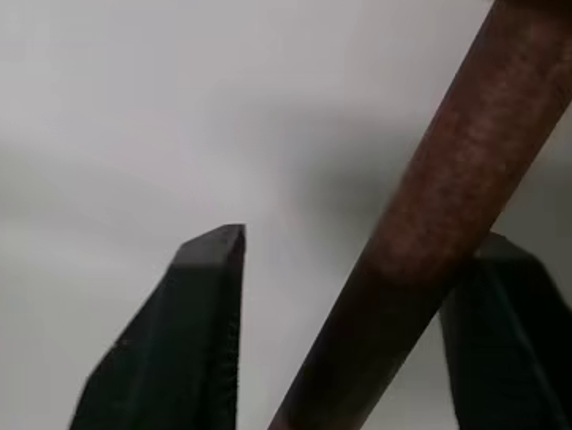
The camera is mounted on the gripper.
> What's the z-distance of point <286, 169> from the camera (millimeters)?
120 millimetres.
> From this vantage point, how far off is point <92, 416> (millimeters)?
63 millimetres.
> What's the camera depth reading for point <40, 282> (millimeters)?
153 millimetres.
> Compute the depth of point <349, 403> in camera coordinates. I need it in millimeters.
92 millimetres.
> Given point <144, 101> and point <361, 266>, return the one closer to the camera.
Point <361, 266>.
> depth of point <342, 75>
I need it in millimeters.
109 millimetres.
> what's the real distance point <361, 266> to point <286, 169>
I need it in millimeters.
40 millimetres.
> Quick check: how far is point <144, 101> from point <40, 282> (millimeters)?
56 millimetres.
